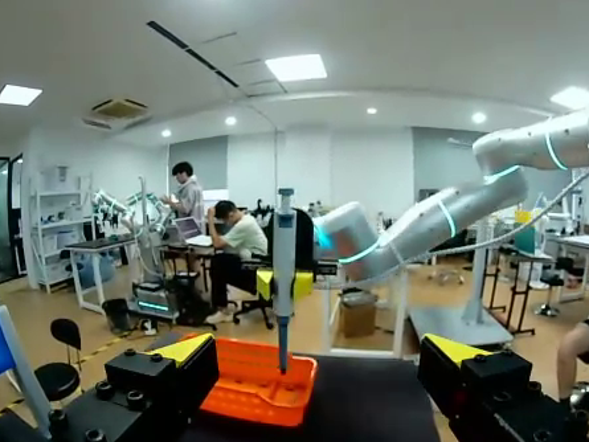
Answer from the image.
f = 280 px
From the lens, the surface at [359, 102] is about 3.71m away.
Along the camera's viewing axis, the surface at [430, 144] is 4.79m out.
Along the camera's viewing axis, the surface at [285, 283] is 0.31m out.
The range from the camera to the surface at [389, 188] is 5.00m.
